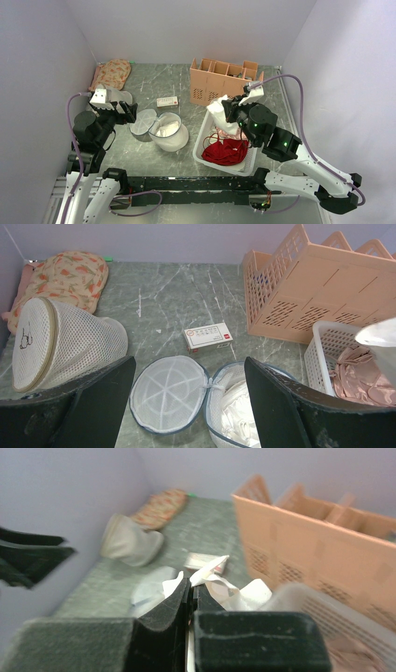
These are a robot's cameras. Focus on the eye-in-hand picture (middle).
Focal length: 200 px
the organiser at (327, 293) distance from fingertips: 39.8 cm
